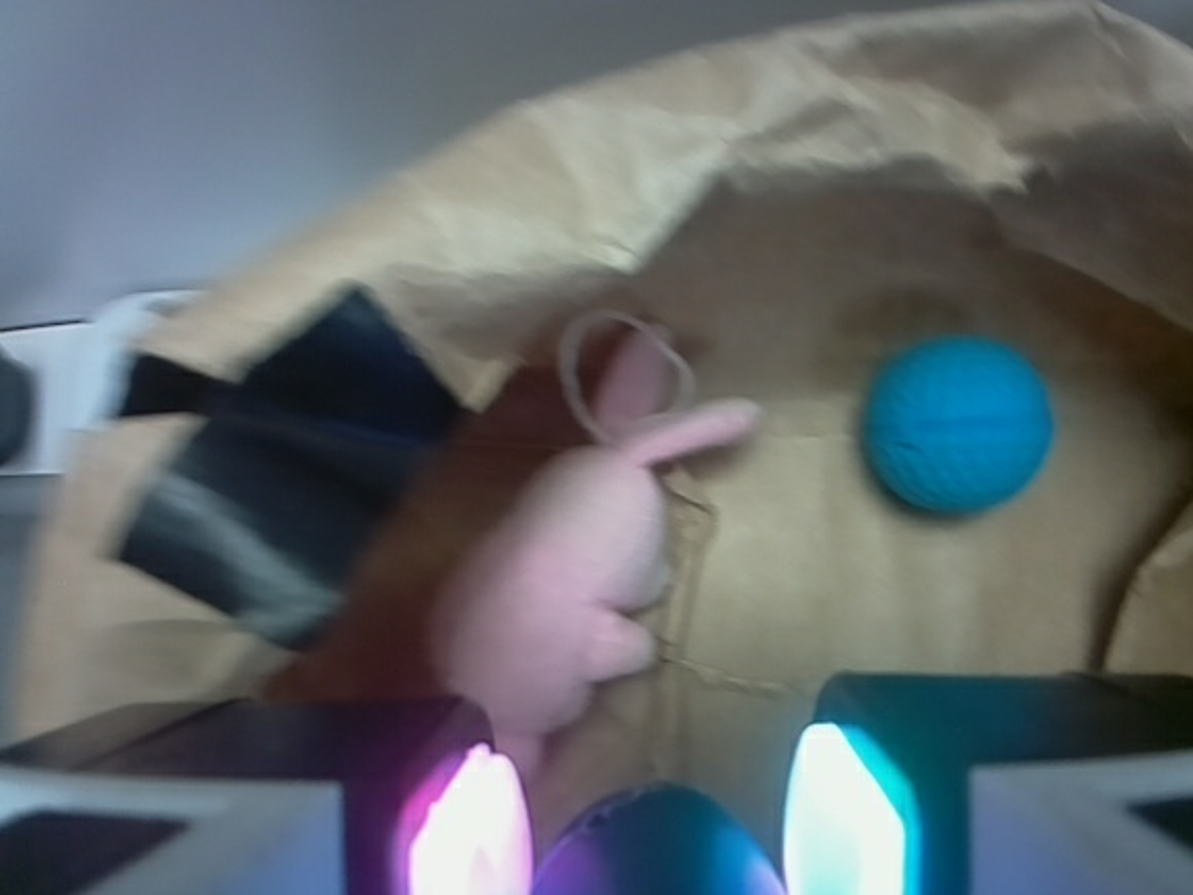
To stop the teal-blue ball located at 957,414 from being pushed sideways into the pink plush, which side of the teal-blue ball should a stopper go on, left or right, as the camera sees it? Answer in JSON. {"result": "left"}
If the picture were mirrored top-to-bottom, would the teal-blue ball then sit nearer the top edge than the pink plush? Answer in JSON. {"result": "no"}
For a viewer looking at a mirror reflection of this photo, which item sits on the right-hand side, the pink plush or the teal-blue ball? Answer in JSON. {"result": "the pink plush"}
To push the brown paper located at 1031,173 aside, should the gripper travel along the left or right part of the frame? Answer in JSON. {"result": "right"}
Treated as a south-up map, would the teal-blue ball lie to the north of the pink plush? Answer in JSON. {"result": "no"}
